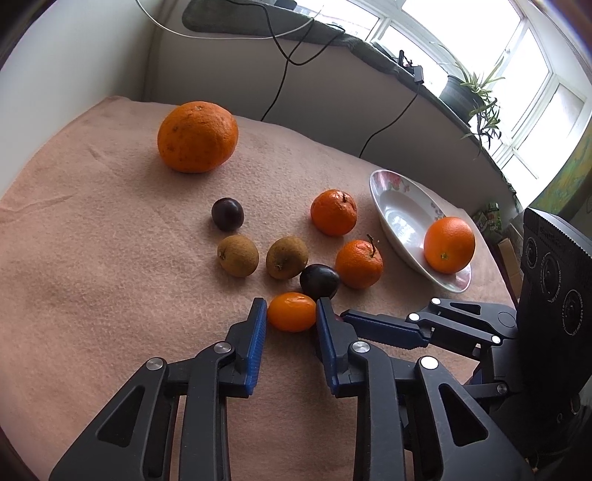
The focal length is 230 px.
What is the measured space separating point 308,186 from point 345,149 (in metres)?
0.311

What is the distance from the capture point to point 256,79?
0.334 m

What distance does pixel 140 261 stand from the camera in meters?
0.116

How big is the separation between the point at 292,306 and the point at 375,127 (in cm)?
47.4

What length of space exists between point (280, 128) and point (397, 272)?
245mm

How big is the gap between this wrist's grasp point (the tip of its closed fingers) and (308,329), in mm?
20

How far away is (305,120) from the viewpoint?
414 millimetres

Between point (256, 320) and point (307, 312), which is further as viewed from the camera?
point (307, 312)

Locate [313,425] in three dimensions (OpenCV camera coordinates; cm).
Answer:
(1.2, 9.9, 9.7)

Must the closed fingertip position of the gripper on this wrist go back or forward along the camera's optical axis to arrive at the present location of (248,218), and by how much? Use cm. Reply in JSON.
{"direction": "forward", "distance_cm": 4.4}

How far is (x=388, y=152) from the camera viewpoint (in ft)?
1.614

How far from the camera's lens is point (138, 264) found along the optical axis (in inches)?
4.50

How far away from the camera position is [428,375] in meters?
0.058

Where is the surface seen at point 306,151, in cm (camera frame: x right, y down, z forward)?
(1.8, -12.0, 27.3)

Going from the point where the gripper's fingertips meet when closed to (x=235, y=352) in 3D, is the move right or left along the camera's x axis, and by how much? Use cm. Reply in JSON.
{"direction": "left", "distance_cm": 2.1}

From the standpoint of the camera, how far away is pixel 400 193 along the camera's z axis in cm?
28.0

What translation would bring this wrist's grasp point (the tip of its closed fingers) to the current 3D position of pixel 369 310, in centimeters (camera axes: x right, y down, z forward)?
(6.0, 1.5, 3.2)

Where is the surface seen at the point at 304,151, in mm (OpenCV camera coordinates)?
(16, -120, 270)

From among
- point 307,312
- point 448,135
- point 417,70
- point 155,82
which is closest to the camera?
point 307,312

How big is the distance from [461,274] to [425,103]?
41.7 centimetres

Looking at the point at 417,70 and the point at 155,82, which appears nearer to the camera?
the point at 155,82

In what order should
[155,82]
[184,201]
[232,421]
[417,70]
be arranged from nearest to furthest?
[232,421], [184,201], [155,82], [417,70]

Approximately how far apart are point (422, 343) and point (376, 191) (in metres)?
0.174

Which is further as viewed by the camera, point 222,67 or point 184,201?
point 222,67

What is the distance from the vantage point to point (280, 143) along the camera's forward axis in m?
0.259

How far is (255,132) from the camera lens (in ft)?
0.844

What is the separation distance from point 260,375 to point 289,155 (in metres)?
0.227
